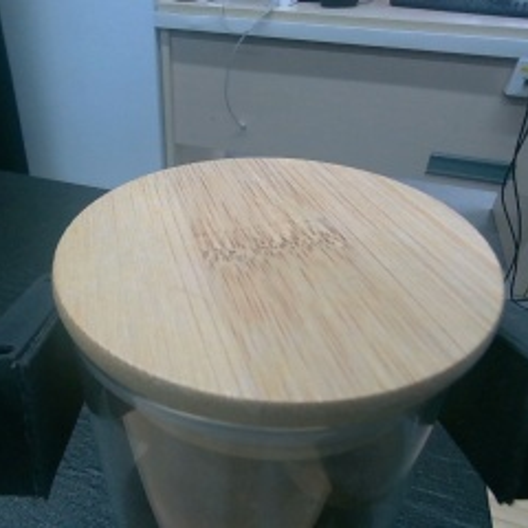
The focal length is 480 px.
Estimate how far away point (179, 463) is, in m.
0.063
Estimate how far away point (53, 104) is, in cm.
156.4
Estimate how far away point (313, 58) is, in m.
1.281
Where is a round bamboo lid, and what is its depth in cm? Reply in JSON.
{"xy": [278, 291], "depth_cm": 6.9}
